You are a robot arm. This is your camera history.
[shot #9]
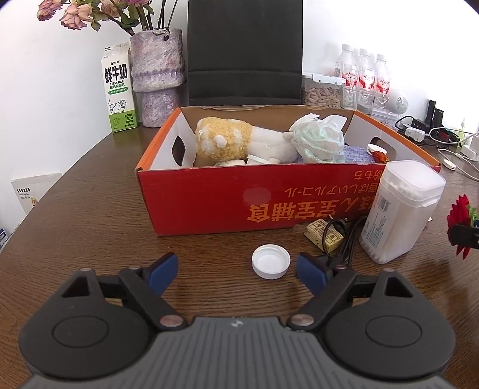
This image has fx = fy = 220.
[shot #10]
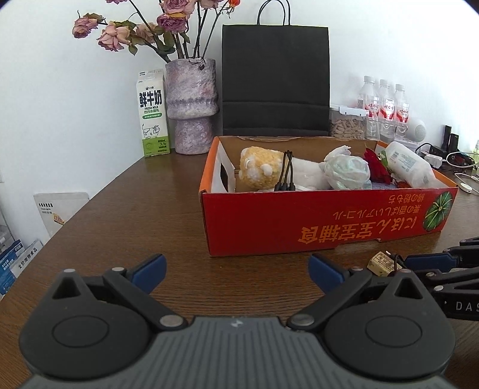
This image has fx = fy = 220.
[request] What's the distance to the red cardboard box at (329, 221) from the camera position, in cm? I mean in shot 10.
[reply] Approx. 19.6 cm.
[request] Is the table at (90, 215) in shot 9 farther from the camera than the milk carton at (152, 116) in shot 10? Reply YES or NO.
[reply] NO.
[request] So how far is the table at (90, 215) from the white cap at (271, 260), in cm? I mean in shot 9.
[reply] Approx. 21.6 cm.
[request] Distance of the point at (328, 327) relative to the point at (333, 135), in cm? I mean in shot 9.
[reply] Approx. 22.2 cm.
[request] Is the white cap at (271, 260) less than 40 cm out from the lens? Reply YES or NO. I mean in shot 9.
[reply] YES.
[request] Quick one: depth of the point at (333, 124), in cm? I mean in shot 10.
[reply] Approx. 49.7 cm.
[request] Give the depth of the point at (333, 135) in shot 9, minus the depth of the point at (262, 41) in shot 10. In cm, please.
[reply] -19.3 cm.
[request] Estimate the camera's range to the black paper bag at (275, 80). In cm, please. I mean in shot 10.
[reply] Approx. 45.9 cm.
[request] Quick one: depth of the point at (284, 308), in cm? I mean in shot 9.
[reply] Approx. 14.4 cm.
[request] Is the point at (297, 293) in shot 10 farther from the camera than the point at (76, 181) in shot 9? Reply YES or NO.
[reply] NO.
